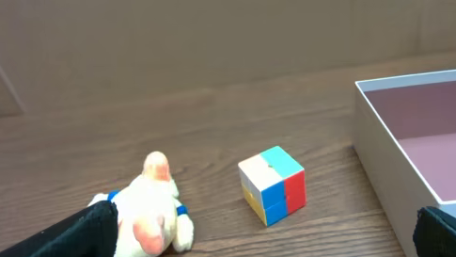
whats the distance gripper tips -> the colour-block cube
I need it in inches. 7.8 in.
